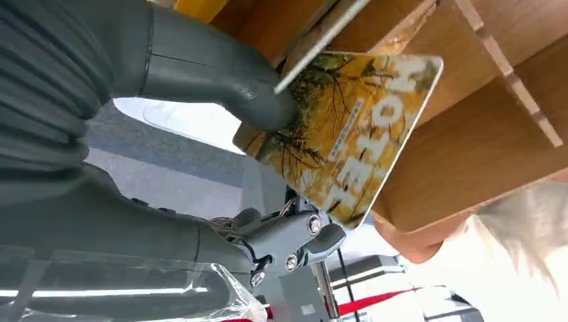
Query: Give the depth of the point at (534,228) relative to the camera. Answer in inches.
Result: about 20 in
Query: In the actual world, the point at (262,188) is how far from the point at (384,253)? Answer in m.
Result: about 4.35 m
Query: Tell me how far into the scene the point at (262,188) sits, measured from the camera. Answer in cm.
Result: about 118 cm
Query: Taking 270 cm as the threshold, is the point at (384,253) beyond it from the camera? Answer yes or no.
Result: yes
